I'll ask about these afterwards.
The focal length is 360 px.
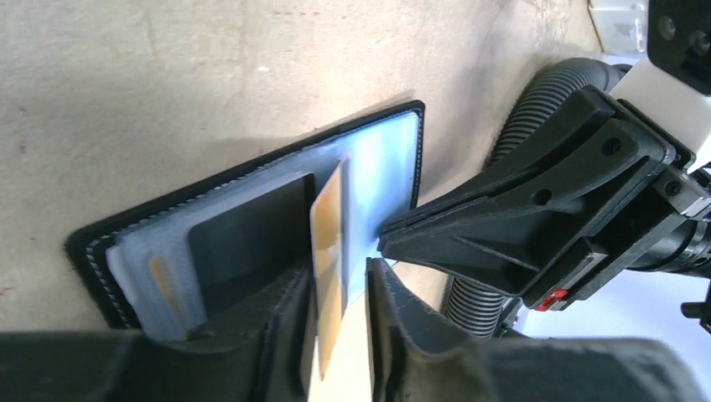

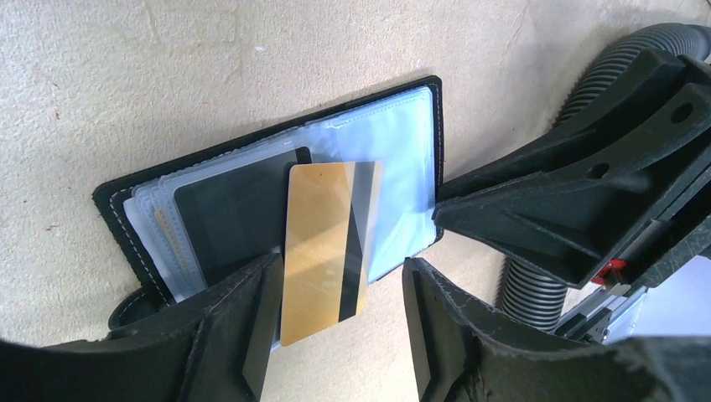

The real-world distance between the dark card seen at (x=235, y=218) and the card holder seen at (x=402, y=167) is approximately 89 millimeters.
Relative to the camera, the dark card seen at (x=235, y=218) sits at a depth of 137 millimeters.
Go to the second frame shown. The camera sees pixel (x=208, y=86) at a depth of 130 millimeters.
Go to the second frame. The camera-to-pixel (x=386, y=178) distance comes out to 184 millimeters.
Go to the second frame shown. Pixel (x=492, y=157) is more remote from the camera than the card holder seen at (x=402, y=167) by 61 millimeters.
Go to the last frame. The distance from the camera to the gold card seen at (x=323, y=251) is 169 millimeters.
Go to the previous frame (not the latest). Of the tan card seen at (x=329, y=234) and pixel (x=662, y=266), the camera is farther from pixel (x=662, y=266).
